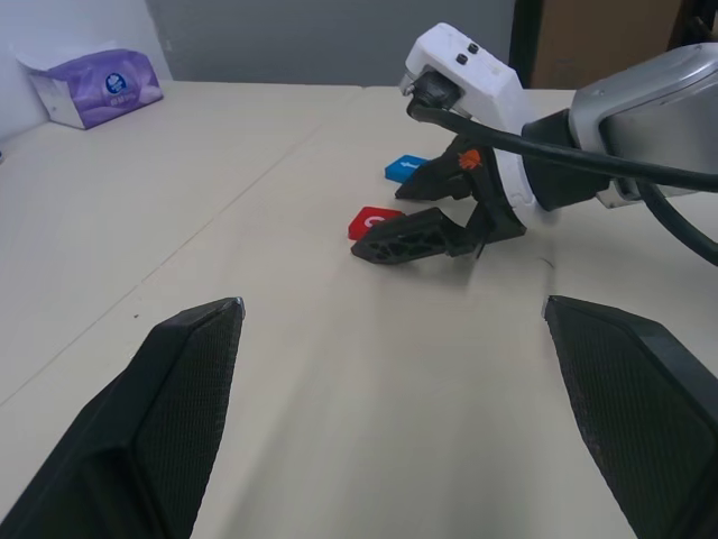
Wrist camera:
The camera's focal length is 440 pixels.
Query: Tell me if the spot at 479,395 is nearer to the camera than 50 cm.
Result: Yes
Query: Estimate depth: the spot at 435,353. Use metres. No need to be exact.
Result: It's about 0.22 m away.
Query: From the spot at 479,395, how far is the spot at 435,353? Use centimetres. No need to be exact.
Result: Somewhere around 3 cm.
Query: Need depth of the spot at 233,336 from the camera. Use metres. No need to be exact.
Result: Around 0.10 m.
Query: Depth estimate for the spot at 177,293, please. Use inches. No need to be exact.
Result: About 11 in from the camera.
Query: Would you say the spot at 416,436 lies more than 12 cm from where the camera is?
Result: Yes
